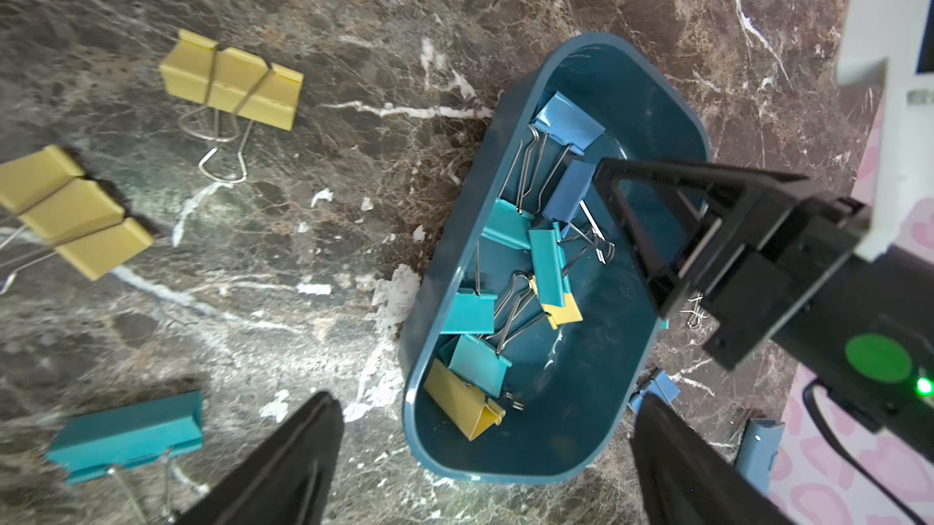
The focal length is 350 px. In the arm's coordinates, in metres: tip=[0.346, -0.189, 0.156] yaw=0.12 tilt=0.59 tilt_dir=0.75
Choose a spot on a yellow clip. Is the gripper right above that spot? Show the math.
Yellow clip: at (187, 65)
Going straight down, the gripper lands at: (377, 272)
Gap right in the picture ≈ -0.080 m
Gap up in the picture ≈ 0.103 m
Picture right, in the arm's axes = (cos(yaw), sin(yaw)) = (cos(0.12), sin(0.12)) = (0.993, 0.120)
Picture up, in the arm's axes = (-sin(yaw), cos(yaw)) = (-0.120, 0.993)
Move = gap right * picture right + gap up * picture up = -0.080 * (0.993, 0.120) + 0.103 * (-0.120, 0.993) = (-0.092, 0.093) m
Goal = tip + move = (0.346, -0.189) + (-0.092, 0.093) = (0.254, -0.096) m
Length of the move = sqrt((-0.092)^2 + 0.093^2) = 0.131 m
Lined up (within 0.02 m)? 0.131 >= 0.02, so no
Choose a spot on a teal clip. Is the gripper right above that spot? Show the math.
Teal clip: at (129, 435)
Going straight down, the gripper lands at: (377, 272)
Gap right in the picture ≈ -0.117 m
Gap up in the picture ≈ -0.054 m
Picture right, in the arm's axes = (cos(yaw), sin(yaw)) = (cos(0.12), sin(0.12)) = (0.993, 0.120)
Picture up, in the arm's axes = (-sin(yaw), cos(yaw)) = (-0.120, 0.993)
Move = gap right * picture right + gap up * picture up = -0.117 * (0.993, 0.120) + (-0.054) * (-0.120, 0.993) = (-0.110, -0.068) m
Goal = tip + move = (0.346, -0.189) + (-0.110, -0.068) = (0.236, -0.257) m
Length of the move = sqrt((-0.110)^2 + (-0.068)^2) = 0.129 m
Lined up (within 0.02 m)? 0.129 >= 0.02, so no
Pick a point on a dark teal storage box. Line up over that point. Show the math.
Dark teal storage box: at (577, 366)
Going straight down, the gripper lands at: (377, 272)
Gap right in the picture ≈ 0.140 m
Gap up in the picture ≈ -0.082 m
Picture right, in the arm's axes = (cos(yaw), sin(yaw)) = (cos(0.12), sin(0.12)) = (0.993, 0.120)
Picture up, in the arm's axes = (-sin(yaw), cos(yaw)) = (-0.120, 0.993)
Move = gap right * picture right + gap up * picture up = 0.140 * (0.993, 0.120) + (-0.082) * (-0.120, 0.993) = (0.149, -0.065) m
Goal = tip + move = (0.346, -0.189) + (0.149, -0.065) = (0.495, -0.254) m
Length of the move = sqrt(0.149^2 + (-0.065)^2) = 0.163 m
Lined up to begin with (within 0.02 m)? 0.163 >= 0.02, so no
